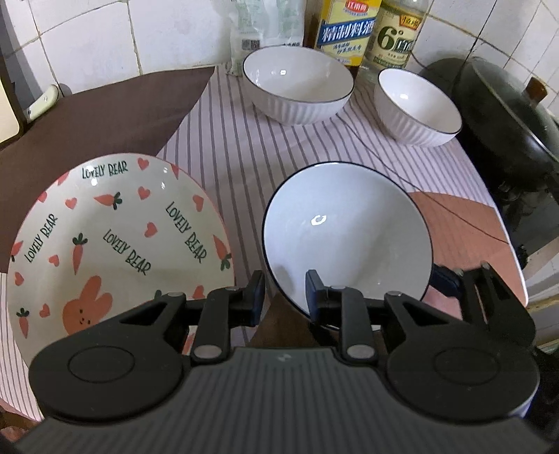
Along the camera's viewing axis, the surface at (202, 57) is 317 mm out.
Along the camera's viewing axis, the surface at (389, 258) is 183 mm out.
The range from the camera to the surface at (327, 204) is 191 mm.
The camera's distance to the surface at (351, 26) comes out to 254 mm.
Looking through the camera, the surface at (406, 240) is about 176 mm away.
